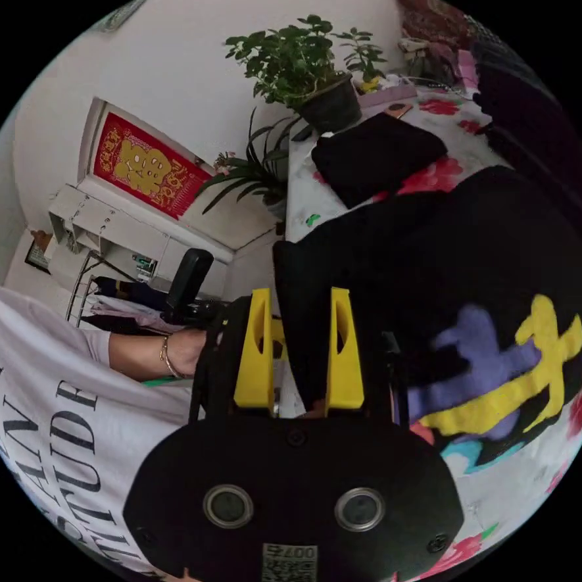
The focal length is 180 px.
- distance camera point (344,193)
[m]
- 0.326 m
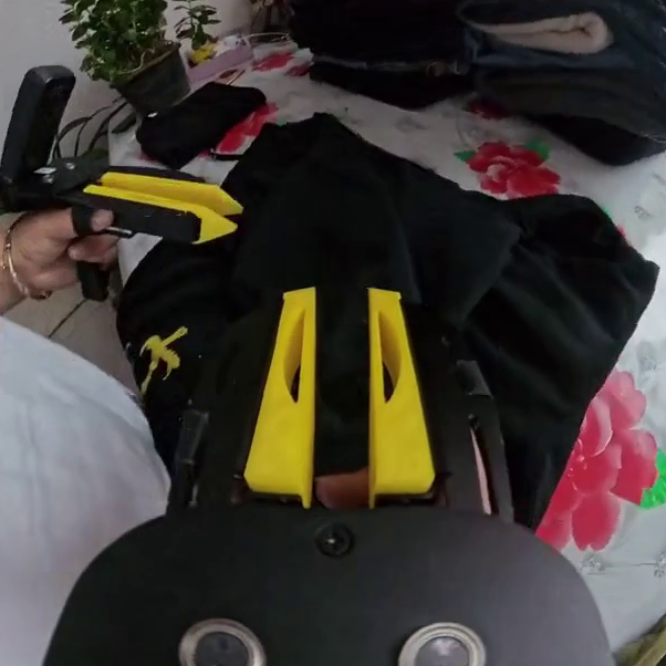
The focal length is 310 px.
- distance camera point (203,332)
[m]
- 0.322 m
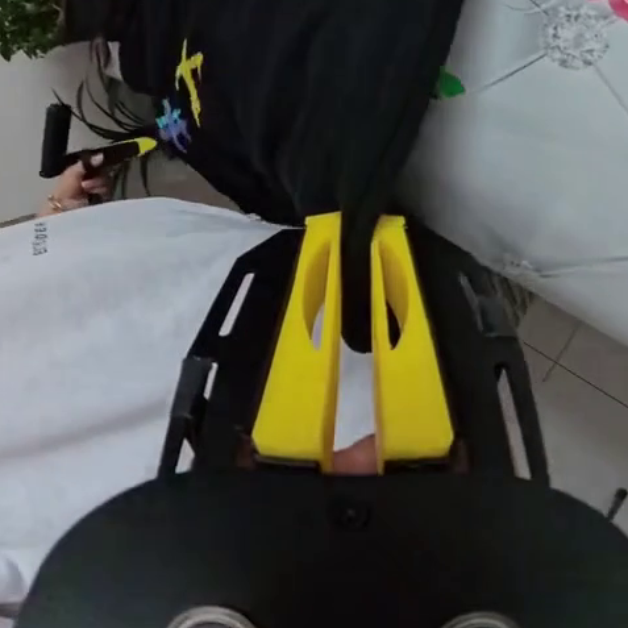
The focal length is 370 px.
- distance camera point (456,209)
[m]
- 0.198 m
